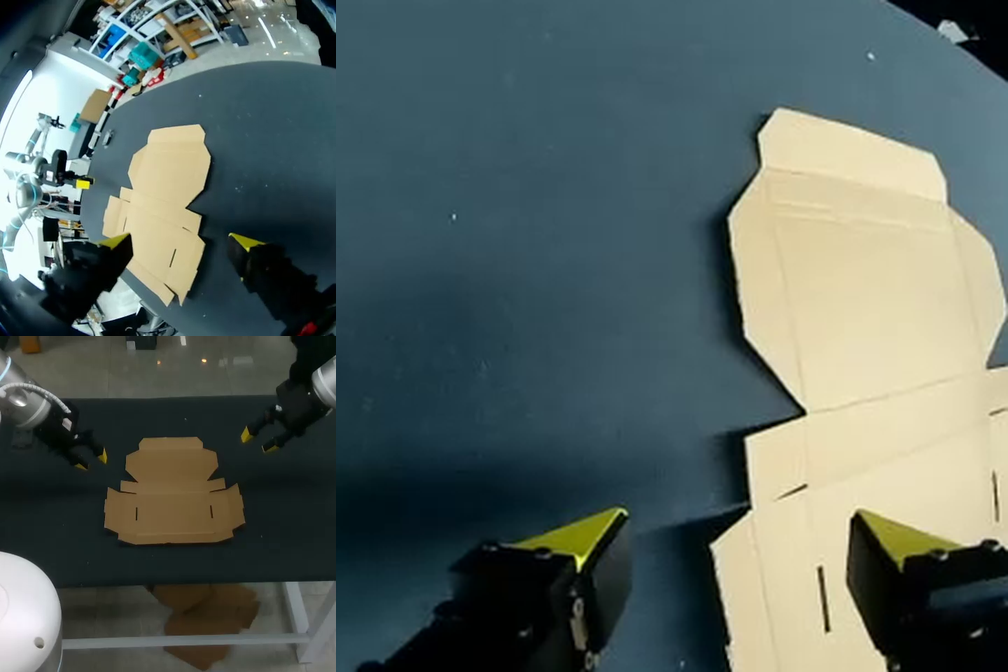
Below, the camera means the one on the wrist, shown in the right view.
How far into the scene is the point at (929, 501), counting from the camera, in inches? roughly 10.2 inches
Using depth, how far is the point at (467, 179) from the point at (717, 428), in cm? roughly 16.0 centimeters
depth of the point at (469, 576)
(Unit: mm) roughly 70 millimeters
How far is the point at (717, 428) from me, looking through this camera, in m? roughly 0.211 meters
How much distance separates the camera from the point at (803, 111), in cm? roughly 27.1 centimeters
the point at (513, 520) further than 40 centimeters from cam no
